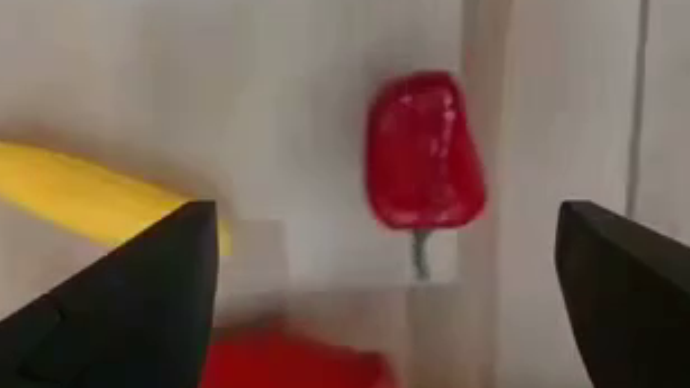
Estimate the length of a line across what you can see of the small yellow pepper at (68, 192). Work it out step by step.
Actual span ≈ 1.5 cm
Edge pixels: (57, 224), (80, 161)
Span in pixels = √((80 - 57)² + (224 - 161)²) = 67 px
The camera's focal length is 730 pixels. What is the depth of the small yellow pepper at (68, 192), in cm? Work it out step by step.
Distance from the camera = focal length × actual span / span in pixels = 730 × 1.5 / 67 = 16.3 cm
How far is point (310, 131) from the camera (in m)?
0.175
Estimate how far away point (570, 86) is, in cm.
17.8
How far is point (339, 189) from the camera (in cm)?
18.0
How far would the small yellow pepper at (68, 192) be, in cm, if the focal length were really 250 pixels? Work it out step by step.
Distance from the camera = focal length × actual span / span in pixels = 250 × 1.5 / 67 = 5.6 cm
